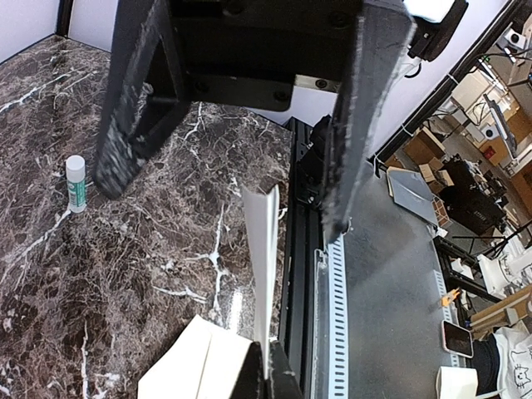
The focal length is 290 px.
lateral correction for the glue stick - 21 cm left.
Up or down in image to aim the gripper at the glue stick - Up.
the green label L/R of the fingertips - Left.
axial distance tip to the green label - 21 cm.
